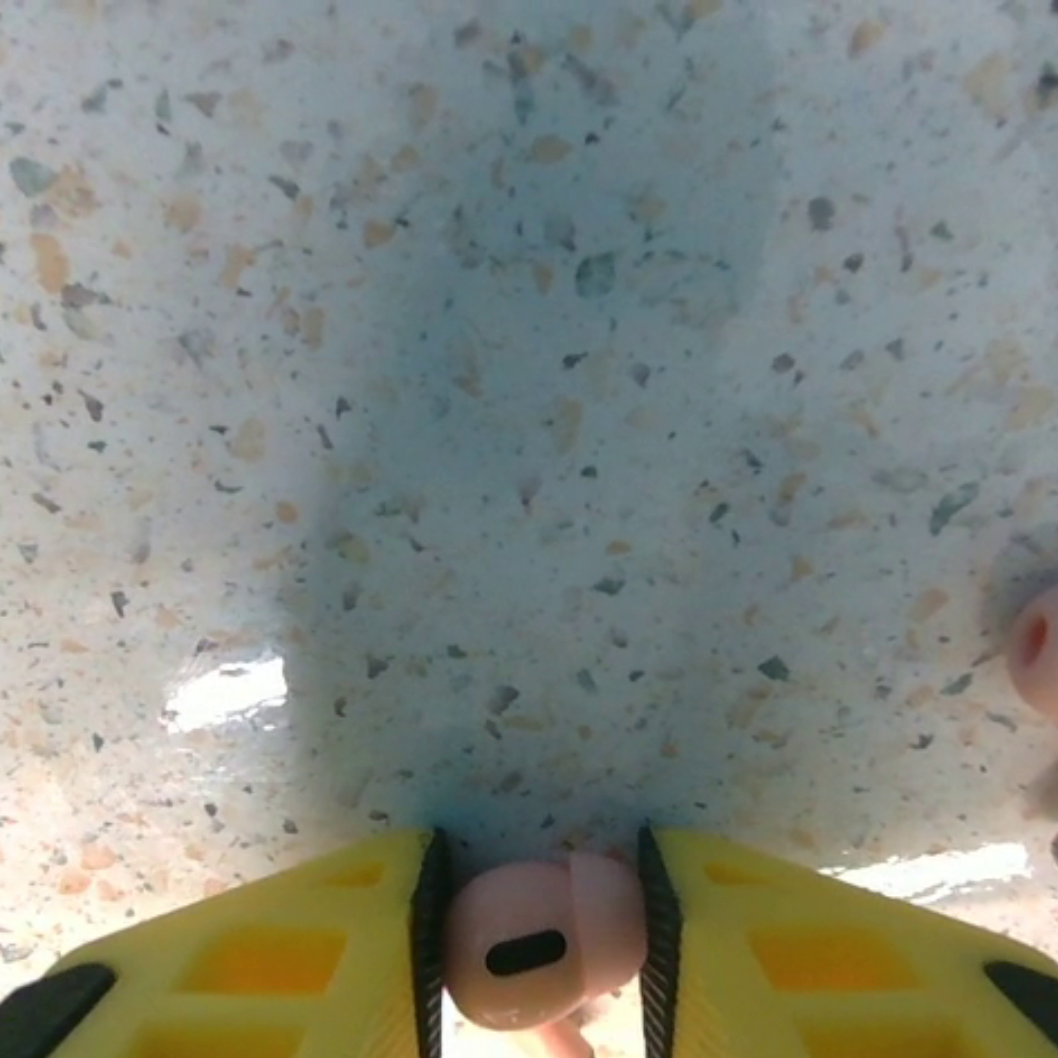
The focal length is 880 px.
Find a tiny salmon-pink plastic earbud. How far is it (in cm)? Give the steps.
Pixel: (532, 944)
Edge pixels: (447, 964), (642, 964)
Span in the image = 642 - 447 = 195 px
Physical span ≈ 1.9 cm
Distance from the camera = focal length * physical span / span in the image = 880 * 1.9 / 195 = 8.6 cm
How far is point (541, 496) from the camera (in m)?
0.076
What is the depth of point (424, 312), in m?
0.071
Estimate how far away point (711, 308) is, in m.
0.070
